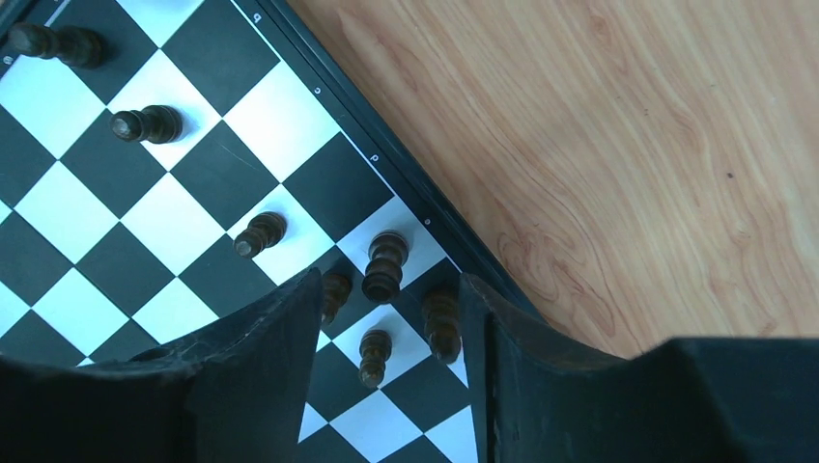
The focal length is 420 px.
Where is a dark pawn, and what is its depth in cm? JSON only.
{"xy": [152, 124], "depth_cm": 15.8}
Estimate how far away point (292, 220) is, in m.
0.184
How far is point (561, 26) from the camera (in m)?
0.174
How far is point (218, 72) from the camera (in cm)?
16.7
